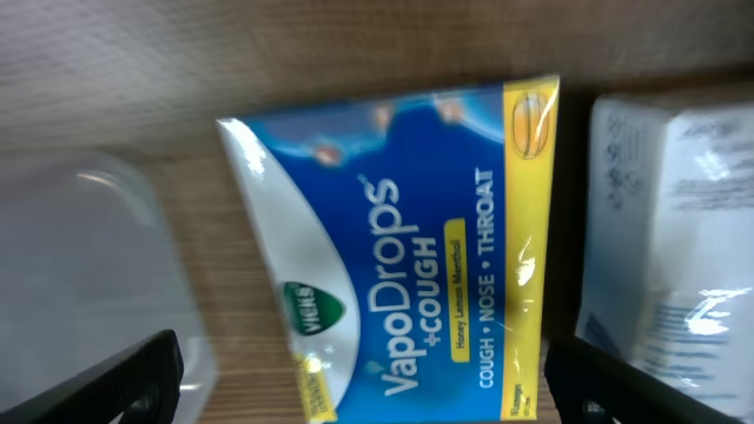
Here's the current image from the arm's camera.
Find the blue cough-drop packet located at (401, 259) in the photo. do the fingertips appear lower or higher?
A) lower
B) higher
A

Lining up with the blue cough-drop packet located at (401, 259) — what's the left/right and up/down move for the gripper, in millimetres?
8 millimetres to the right, 14 millimetres up

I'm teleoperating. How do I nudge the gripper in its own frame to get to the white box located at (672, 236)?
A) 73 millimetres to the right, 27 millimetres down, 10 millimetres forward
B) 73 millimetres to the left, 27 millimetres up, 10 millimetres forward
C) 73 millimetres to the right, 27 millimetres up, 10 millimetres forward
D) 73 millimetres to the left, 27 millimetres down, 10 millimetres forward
C

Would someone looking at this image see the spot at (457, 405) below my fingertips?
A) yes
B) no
A

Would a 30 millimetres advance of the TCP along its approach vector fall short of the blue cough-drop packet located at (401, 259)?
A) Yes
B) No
B

